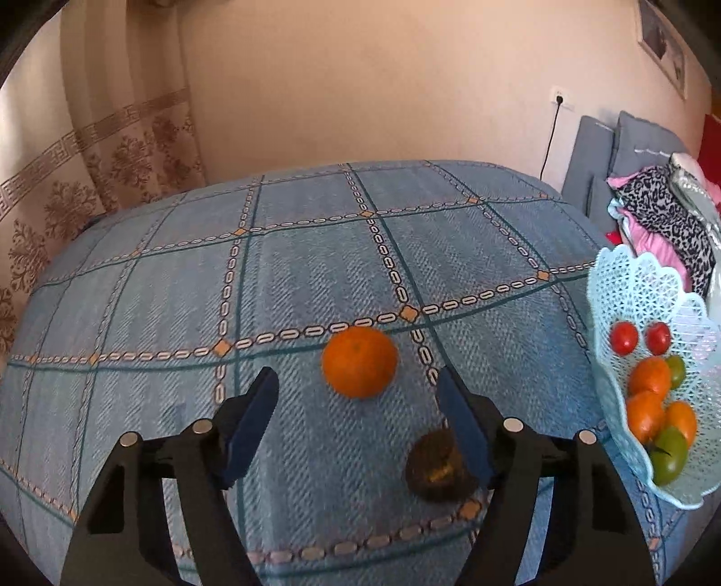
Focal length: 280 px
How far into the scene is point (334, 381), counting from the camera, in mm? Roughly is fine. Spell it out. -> one hundred thirty-four millimetres
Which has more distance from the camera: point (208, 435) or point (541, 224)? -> point (541, 224)
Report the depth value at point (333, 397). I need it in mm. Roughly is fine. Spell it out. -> one hundred forty-six millimetres
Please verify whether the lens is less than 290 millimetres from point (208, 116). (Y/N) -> N
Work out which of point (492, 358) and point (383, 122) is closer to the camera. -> point (492, 358)
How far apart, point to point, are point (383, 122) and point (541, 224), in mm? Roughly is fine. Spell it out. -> eight hundred thirty millimetres
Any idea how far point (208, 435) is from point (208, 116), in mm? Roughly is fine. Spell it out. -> one thousand fifty-four millimetres
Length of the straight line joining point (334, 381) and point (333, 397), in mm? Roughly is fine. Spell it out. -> eighteen millimetres
